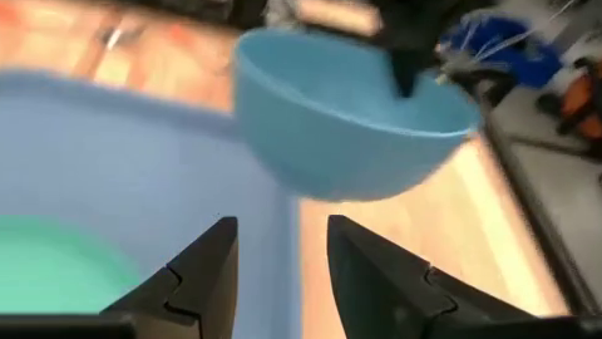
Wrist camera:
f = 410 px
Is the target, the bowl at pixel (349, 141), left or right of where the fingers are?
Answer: right
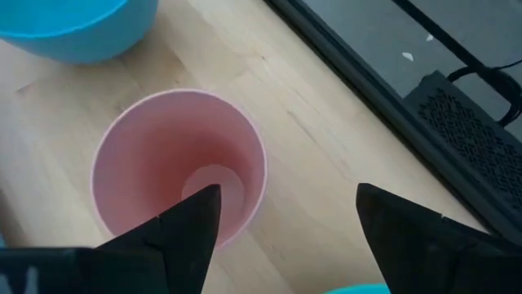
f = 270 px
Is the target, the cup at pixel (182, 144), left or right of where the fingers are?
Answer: left
